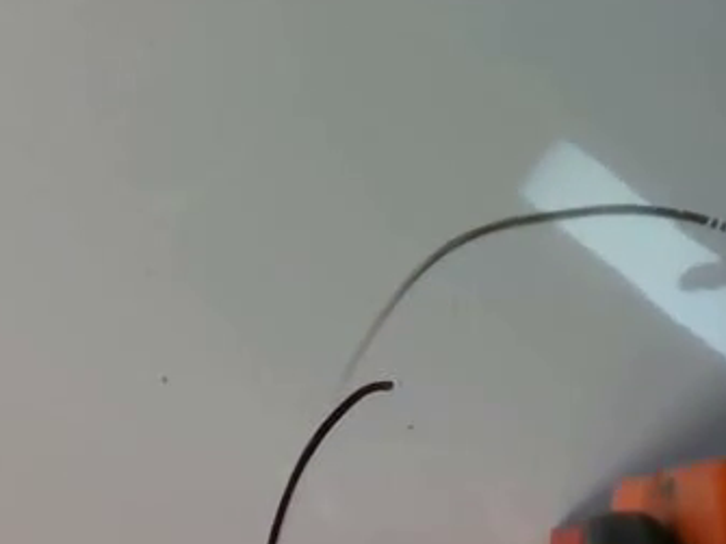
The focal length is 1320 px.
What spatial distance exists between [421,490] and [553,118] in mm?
63

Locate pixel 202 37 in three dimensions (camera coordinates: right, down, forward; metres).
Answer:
(-0.026, -0.038, 0.214)

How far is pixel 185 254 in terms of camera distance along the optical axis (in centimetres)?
20.8

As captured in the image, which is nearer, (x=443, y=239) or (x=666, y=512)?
(x=666, y=512)

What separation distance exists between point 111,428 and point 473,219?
6.4 cm

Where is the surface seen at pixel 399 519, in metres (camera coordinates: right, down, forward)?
(0.006, 0.037, 0.201)

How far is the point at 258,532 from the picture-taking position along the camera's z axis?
201mm

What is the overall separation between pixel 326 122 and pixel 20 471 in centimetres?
7.0

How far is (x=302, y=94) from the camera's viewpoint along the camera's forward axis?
0.698 ft

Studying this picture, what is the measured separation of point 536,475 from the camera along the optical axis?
20.2 centimetres

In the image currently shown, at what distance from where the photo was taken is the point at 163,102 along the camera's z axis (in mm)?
213

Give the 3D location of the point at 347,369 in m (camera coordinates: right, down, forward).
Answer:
(-0.002, 0.015, 0.205)

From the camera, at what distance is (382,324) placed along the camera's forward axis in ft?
0.677

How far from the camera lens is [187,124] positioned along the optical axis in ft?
0.696

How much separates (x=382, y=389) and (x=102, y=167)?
0.183ft

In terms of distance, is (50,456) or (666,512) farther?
(50,456)

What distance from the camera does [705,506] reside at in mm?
104

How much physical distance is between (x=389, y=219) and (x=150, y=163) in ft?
0.126

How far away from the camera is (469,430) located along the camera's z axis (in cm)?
20.3

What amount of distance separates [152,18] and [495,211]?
6.3 cm

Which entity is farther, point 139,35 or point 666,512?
point 139,35
